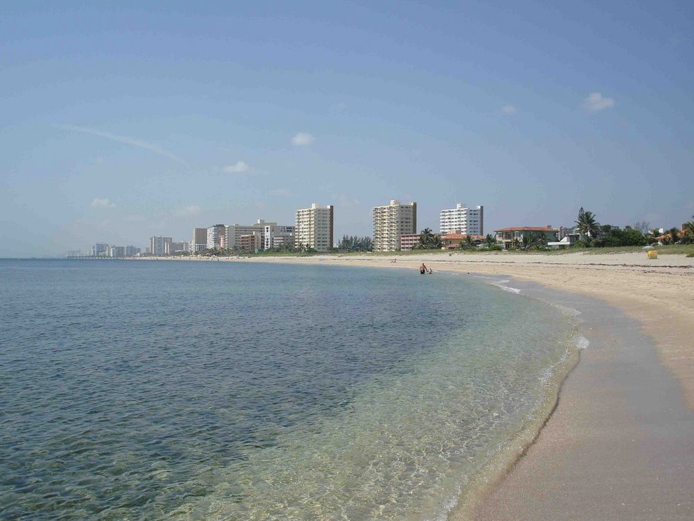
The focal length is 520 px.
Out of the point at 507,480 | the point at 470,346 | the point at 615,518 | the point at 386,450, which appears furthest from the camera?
the point at 470,346

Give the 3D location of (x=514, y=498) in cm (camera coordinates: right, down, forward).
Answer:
(164, 234, 509)

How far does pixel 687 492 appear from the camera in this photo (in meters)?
4.87

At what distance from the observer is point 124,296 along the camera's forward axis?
118 ft

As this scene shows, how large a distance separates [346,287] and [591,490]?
38.6 meters

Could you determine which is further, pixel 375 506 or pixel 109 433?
pixel 109 433

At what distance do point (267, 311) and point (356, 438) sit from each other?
18.2 m

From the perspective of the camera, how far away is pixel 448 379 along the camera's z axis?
10783 mm

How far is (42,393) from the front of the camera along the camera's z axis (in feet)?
32.3

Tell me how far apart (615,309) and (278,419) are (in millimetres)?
17630

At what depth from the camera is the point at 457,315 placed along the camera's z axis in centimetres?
2205

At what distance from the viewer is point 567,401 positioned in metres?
8.71

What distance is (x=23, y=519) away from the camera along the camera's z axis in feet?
16.8

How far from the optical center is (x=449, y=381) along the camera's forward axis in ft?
34.7

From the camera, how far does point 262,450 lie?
6.92 m

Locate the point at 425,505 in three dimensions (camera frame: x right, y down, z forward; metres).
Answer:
(0.79, 2.46, 5.21)

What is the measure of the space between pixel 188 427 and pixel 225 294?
1188 inches

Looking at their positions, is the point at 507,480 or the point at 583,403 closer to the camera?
the point at 507,480

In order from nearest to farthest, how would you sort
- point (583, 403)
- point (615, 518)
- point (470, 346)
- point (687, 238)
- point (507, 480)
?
point (615, 518), point (507, 480), point (583, 403), point (470, 346), point (687, 238)

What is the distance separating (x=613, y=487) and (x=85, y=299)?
113 ft

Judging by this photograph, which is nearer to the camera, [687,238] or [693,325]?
[693,325]

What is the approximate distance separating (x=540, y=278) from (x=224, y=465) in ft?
143

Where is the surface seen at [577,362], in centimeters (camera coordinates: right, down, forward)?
(526, 234, 1182)
